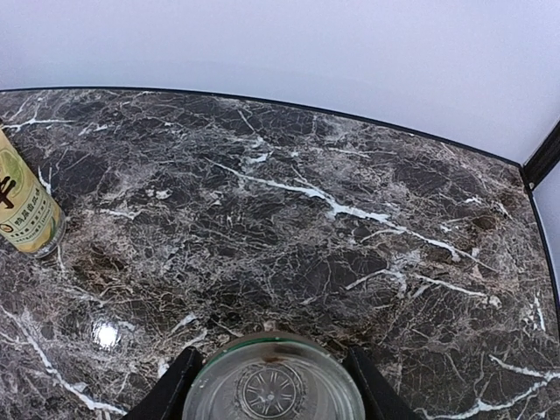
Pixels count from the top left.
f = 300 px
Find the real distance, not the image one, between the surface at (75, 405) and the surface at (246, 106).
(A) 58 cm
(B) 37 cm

(B) 37 cm

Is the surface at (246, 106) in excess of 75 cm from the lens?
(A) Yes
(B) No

(B) No

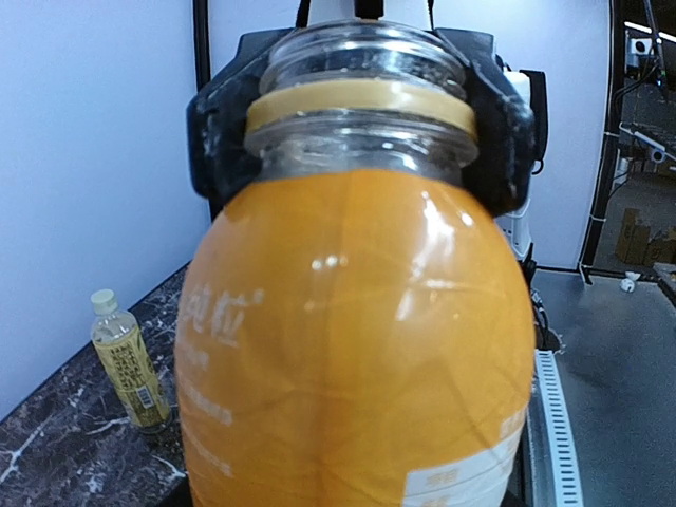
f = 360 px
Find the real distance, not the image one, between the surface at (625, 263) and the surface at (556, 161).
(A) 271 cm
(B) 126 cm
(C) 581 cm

(A) 271 cm

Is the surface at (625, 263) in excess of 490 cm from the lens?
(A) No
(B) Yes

(A) No

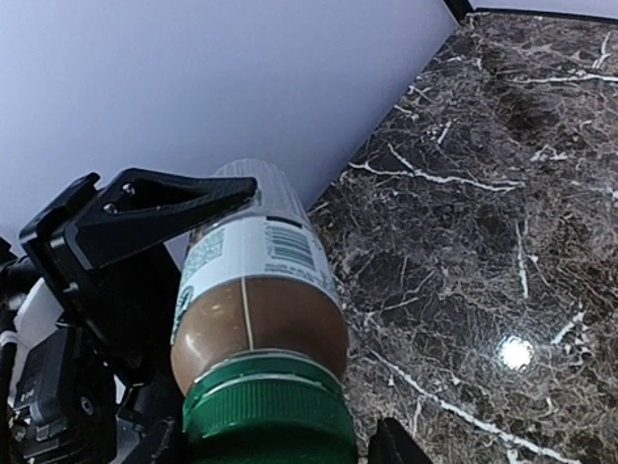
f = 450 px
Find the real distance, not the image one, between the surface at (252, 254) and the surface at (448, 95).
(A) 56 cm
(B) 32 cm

(A) 56 cm

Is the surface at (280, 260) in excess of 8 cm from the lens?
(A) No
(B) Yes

(B) Yes

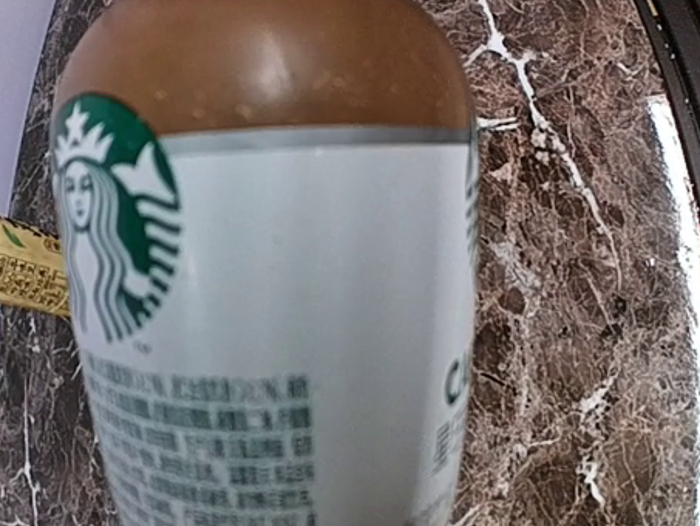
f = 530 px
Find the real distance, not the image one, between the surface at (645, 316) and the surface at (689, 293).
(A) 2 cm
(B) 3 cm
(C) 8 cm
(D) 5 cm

(B) 3 cm

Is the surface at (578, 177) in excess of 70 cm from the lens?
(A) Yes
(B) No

(B) No

